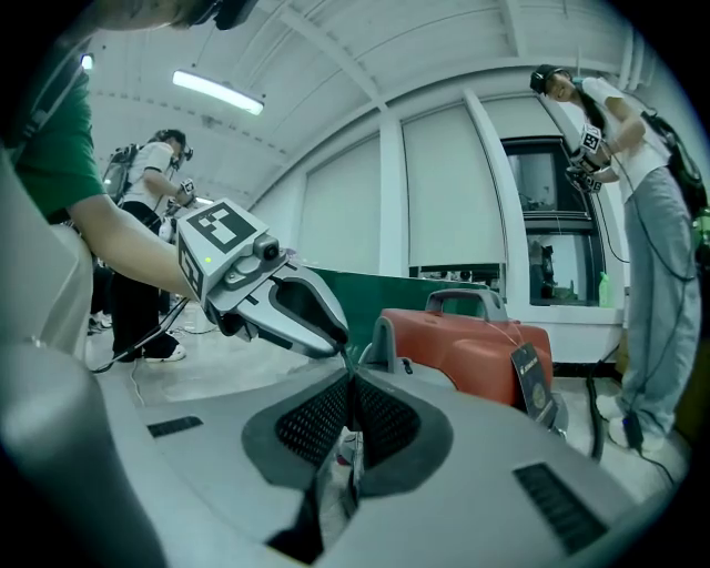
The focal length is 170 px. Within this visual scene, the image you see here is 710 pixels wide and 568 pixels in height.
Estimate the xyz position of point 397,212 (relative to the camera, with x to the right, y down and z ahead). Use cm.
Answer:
(38.1, -65.2, 136.6)

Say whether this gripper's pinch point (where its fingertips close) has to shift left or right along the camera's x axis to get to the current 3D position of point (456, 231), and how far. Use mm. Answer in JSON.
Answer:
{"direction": "right", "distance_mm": 832}

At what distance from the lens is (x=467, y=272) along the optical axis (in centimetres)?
121.1

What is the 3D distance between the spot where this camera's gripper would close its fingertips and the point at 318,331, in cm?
5.4

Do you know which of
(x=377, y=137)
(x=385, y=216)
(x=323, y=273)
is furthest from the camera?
(x=377, y=137)

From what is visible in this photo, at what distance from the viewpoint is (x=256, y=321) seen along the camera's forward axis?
5.35 inches

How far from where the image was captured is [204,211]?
0.13m

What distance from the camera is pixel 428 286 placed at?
1.973 ft

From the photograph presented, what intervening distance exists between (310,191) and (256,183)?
6.217ft

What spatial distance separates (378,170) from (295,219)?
4.850ft

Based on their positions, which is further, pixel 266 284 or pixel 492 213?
pixel 492 213

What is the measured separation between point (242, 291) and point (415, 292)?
1.937 ft

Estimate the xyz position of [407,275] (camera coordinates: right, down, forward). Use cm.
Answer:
(46.9, -10.0, 142.4)

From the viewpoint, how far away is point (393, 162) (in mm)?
1411

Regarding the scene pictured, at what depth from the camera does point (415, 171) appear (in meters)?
1.42

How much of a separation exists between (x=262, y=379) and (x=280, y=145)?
3.33m

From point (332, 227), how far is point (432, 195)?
4.069 feet

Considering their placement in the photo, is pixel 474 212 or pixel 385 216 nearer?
pixel 474 212

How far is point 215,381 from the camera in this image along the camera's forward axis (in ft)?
2.03

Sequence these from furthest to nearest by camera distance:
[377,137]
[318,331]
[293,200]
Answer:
[293,200] → [377,137] → [318,331]

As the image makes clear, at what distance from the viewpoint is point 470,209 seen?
111.6cm

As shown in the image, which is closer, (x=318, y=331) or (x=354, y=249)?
(x=318, y=331)

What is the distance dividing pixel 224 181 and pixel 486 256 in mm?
4979

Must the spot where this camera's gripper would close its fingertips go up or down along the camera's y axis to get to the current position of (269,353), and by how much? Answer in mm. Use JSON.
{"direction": "down", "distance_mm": 433}

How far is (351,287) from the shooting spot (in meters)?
0.75

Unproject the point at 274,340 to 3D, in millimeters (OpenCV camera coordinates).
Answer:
(-74, 49, 144)

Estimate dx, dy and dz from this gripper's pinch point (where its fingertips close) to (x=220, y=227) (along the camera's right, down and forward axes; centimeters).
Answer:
(-12.3, -11.1, 2.7)
